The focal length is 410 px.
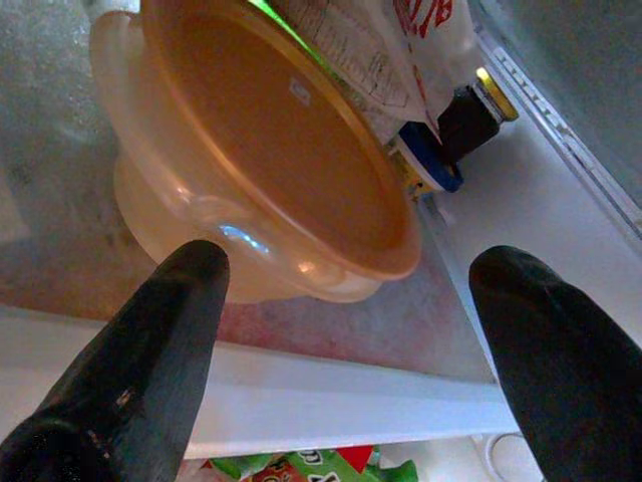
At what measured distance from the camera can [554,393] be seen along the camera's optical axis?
71mm

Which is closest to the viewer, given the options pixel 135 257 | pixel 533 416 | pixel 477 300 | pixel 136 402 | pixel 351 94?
pixel 136 402

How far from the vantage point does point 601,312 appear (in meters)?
0.071

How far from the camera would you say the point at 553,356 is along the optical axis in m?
0.071

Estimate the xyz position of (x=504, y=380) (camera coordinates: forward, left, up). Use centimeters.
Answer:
(8.9, -4.0, -3.1)

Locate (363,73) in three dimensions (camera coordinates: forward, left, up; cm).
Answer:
(25.5, -2.5, 10.4)

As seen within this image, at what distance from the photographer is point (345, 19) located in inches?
9.58

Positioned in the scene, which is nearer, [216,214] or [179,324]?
[179,324]

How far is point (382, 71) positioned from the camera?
0.254m

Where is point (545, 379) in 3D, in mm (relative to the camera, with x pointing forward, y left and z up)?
(73, -40, -25)

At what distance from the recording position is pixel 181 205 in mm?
117

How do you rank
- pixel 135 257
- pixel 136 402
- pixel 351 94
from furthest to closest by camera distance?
pixel 351 94
pixel 135 257
pixel 136 402

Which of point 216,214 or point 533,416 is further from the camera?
point 216,214

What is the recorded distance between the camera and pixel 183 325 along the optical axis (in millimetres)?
74

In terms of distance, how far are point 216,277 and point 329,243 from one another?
4.0 cm

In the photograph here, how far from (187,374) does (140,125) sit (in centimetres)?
7.0

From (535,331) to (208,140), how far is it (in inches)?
3.33

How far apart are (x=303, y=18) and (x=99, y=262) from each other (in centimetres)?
19.3

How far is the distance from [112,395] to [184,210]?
0.229 ft

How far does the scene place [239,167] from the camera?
0.104 metres

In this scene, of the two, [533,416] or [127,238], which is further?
[127,238]

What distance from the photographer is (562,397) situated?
6.8 cm
